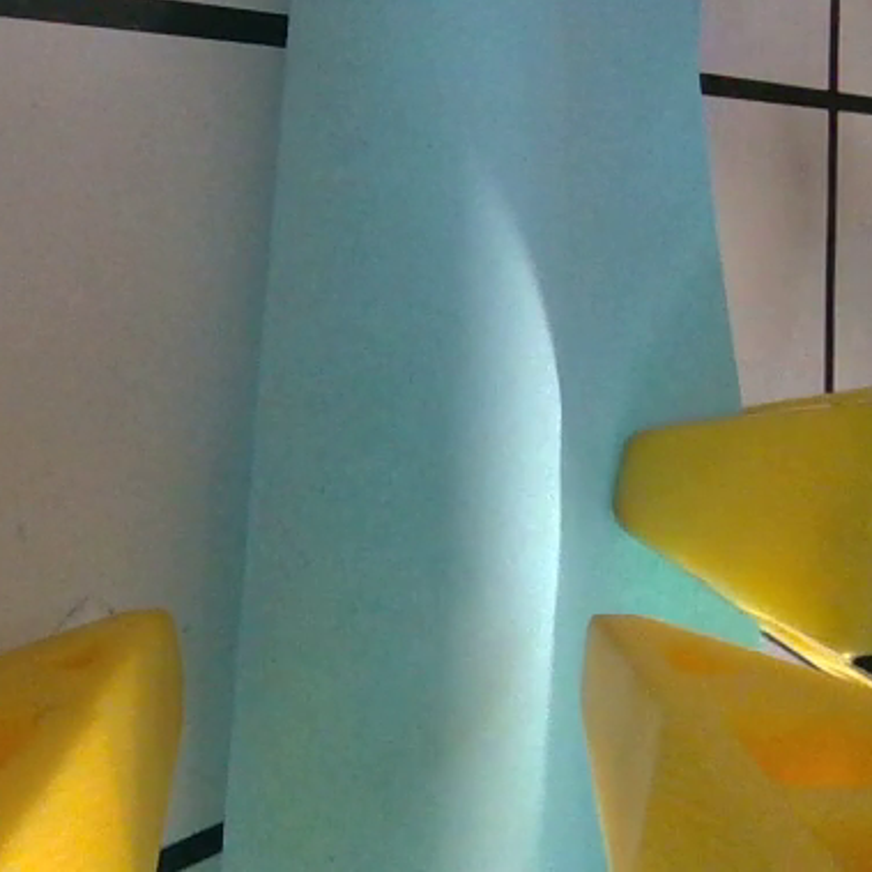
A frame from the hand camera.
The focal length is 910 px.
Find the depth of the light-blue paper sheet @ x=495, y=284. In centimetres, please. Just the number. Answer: 11.2
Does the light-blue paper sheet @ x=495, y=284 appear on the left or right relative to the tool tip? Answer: right
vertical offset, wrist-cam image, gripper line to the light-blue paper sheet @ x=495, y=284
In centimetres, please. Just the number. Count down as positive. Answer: -2.7
